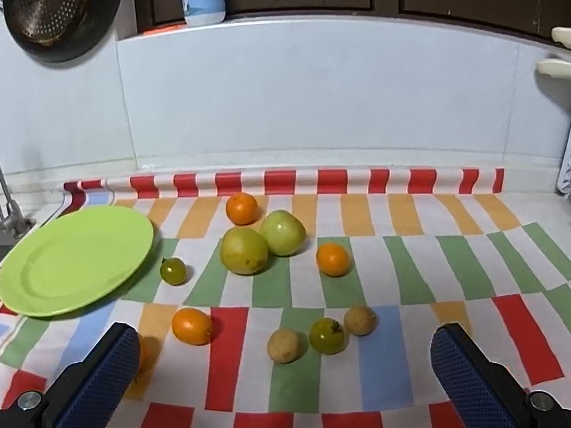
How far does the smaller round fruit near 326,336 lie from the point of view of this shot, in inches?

10.4 in.

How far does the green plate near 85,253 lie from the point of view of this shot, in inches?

15.6 in.

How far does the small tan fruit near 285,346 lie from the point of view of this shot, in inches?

10.2 in.

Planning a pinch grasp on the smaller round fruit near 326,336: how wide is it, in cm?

2.9 cm.

